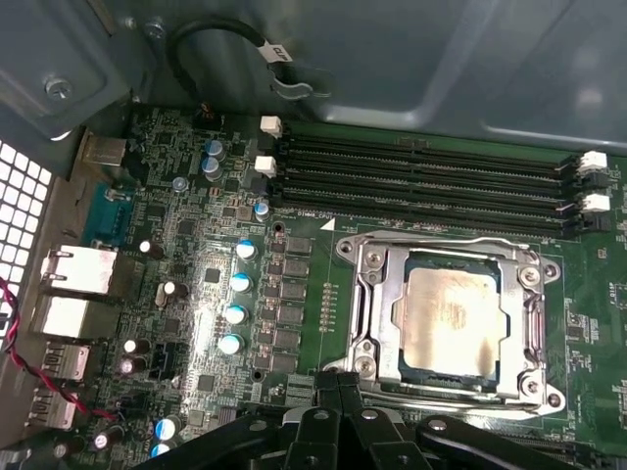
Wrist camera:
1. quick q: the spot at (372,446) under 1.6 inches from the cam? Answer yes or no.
no
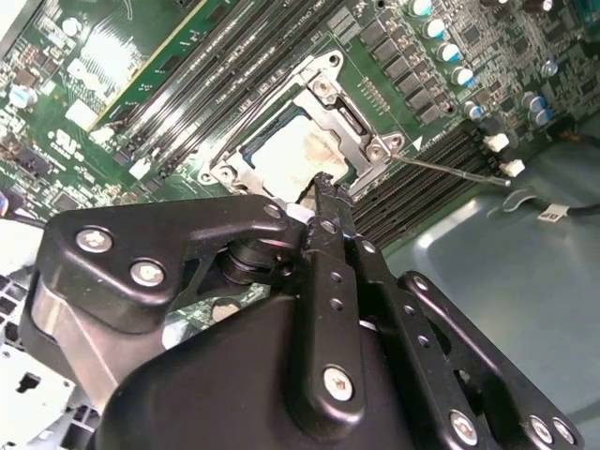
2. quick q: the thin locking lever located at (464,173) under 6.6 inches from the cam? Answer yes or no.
no
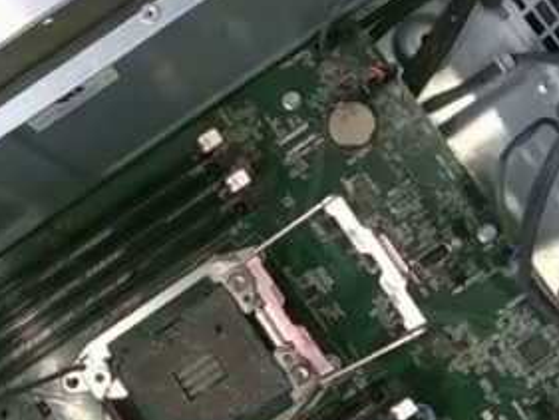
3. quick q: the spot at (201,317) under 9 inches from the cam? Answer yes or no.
no
